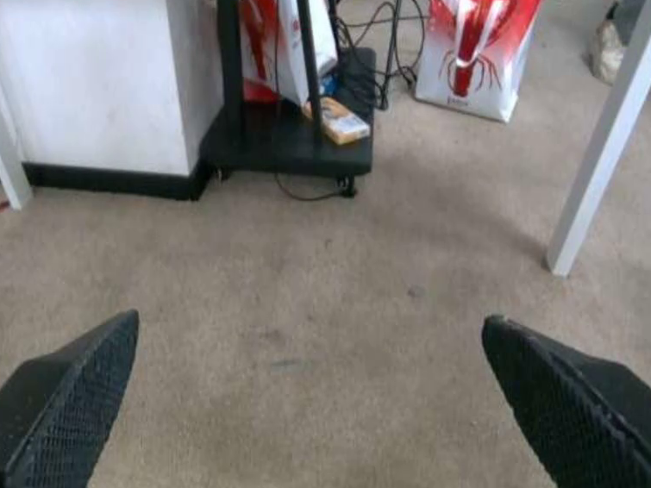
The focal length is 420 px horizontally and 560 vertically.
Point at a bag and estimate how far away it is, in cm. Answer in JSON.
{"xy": [479, 34], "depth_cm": 114.8}
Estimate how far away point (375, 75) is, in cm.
133.1
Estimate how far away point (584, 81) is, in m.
1.42
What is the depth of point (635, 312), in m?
0.73
